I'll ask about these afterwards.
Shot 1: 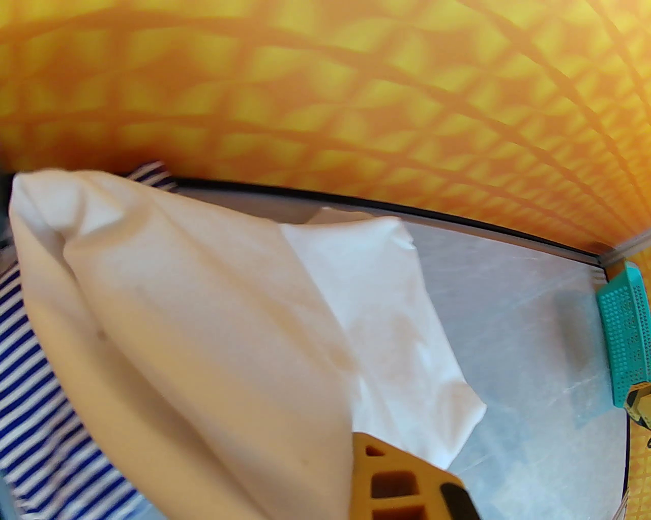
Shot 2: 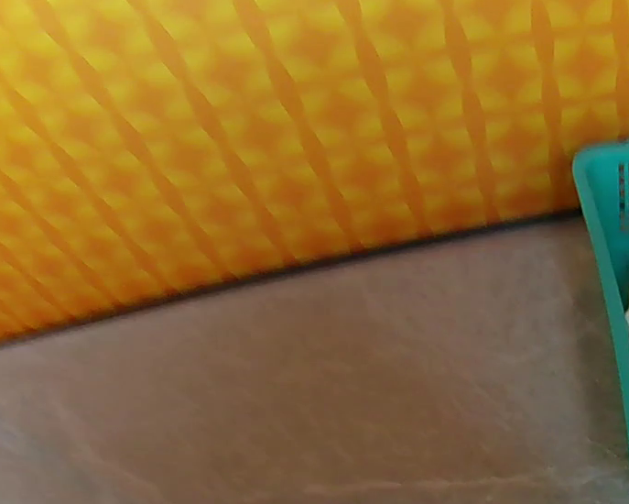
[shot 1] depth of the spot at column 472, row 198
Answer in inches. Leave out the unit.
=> 14.1
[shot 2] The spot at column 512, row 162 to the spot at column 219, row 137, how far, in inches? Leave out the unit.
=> 10.9
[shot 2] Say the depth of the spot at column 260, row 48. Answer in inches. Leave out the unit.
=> 18.6
